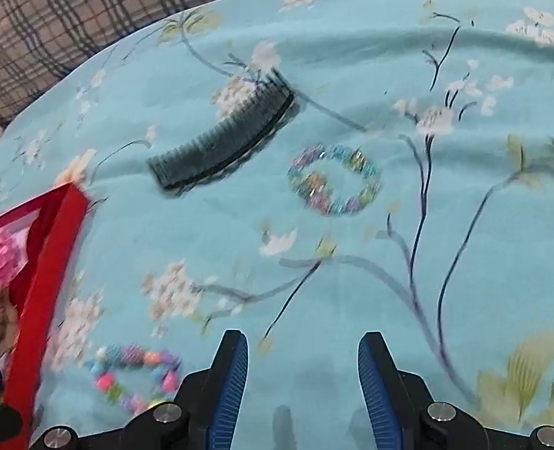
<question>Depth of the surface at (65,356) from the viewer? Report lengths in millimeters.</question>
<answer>Around 222 mm.</answer>
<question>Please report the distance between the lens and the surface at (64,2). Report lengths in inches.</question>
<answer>Estimated at 14.5 in.</answer>
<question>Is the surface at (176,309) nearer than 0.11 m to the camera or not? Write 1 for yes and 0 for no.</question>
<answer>0</answer>
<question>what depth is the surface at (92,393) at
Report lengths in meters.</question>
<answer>Roughly 0.198 m from the viewpoint.</answer>
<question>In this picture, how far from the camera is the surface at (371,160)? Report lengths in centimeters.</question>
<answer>Estimated at 20.7 cm.</answer>
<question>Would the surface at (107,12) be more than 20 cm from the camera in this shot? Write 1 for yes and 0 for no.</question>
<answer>1</answer>
